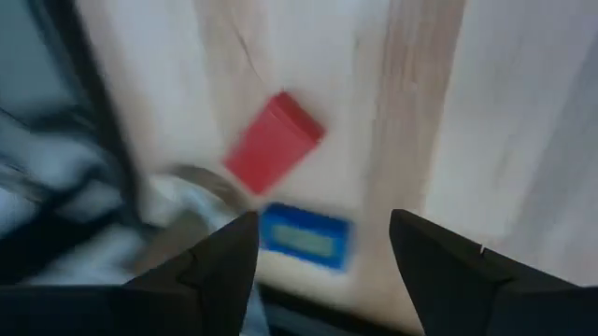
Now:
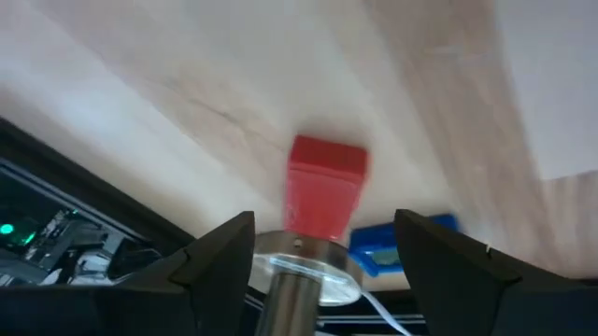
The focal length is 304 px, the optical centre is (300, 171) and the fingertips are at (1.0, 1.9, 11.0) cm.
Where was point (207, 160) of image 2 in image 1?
[199, 70]
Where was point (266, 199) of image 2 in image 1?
[220, 131]
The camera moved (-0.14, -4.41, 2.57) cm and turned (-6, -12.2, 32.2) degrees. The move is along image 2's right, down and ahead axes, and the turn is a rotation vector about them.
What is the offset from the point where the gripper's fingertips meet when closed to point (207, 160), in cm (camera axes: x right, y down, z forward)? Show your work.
In image 1: (199, 70)
Lens distortion: small
Corrected for the turn = (199, 70) rotated by (6, 12.2, -32.2) degrees = (217, 93)
Disparity in y = 93 - 160 = -67 px
Pixels from centre = 93 - 171 = -78 px
Depth = (focal length * move down - pixels from centre * move ahead) / disparity = (304 * (-4.41) - (-78) * 2.57) / (-67) = (-1340.64 - (-200.46)) / (-67) = -1140.18 / (-67) = 17.0 cm
Right of the camera = (x - centre x) * depth / focal length = (207 - 300) * 17.0 / 304 = -5.2 cm
Down from the camera = (y - centre y) * depth / focal length = (160 - 171) * 17.0 / 304 = -0.6 cm
Offset = (right, down, depth) - fingertips = (-5.2, -0.6, 17.0) - (1.0, 1.9, 11.0) = (-6.2, -2.5, 6.0) cm
Would closing now pinch that exact spot? no
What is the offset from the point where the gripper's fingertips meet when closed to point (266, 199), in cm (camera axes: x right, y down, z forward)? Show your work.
In image 1: (220, 131)
Lens distortion: small
Corrected for the turn = (220, 131) rotated by (6, 12.2, -32.2) degrees = (266, 132)
Disparity in y = 132 - 199 = -67 px
Pixels from centre = 132 - 171 = -39 px
Depth = (focal length * move down - pixels from centre * move ahead) / disparity = (304 * (-4.41) - (-39) * 2.57) / (-67) = (-1340.64 - (-100.23)) / (-67) = -1240.41 / (-67) = 18.5 cm
Right of the camera = (x - centre x) * depth / focal length = (266 - 300) * 18.5 / 304 = -2.1 cm
Down from the camera = (y - centre y) * depth / focal length = (199 - 171) * 18.5 / 304 = 1.7 cm
Offset = (right, down, depth) - fingertips = (-2.1, 1.7, 18.5) - (1.0, 1.9, 11.0) = (-3.1, -0.2, 7.5) cm
Would closing now pinch that exact spot? no
